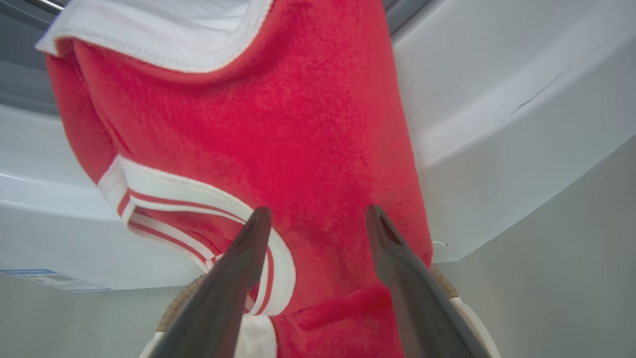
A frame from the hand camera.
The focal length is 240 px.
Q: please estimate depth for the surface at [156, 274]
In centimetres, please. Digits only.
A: 34.5
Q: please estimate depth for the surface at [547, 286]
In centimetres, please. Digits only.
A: 43.7
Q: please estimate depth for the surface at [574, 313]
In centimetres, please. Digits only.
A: 41.2
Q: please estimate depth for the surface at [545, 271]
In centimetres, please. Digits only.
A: 45.3
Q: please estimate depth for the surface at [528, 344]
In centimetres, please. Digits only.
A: 38.4
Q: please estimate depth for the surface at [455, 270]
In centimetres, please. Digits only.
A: 44.7
